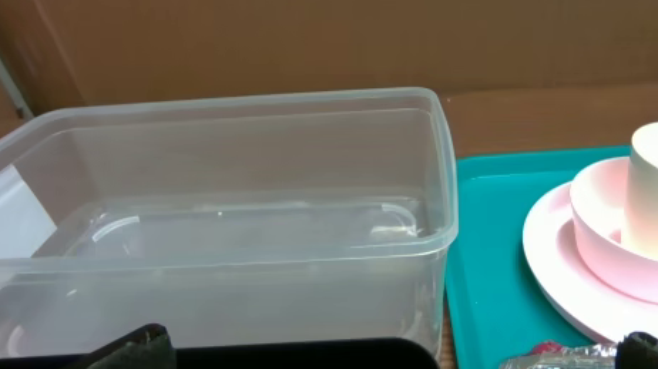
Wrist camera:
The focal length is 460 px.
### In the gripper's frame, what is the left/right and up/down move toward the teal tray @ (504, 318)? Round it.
Shift 7 centimetres to the right and 13 centimetres down.

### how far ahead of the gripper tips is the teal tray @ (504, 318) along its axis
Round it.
I'd say 16 centimetres.

